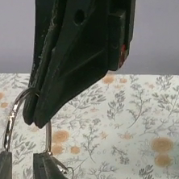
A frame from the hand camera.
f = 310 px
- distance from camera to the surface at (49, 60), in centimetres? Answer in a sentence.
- The camera is separated from the surface at (49, 60) by 22.3 centimetres.
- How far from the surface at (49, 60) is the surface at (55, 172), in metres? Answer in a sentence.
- distance from the surface at (55, 172) to the surface at (49, 60) is roughly 0.124 metres
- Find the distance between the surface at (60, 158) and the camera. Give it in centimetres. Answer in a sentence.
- Measured from the camera, the surface at (60, 158) is 61.4 centimetres away.
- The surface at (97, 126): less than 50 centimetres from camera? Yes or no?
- No.
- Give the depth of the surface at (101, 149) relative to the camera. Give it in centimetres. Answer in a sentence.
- The range from the camera to the surface at (101, 149) is 62.3 centimetres.
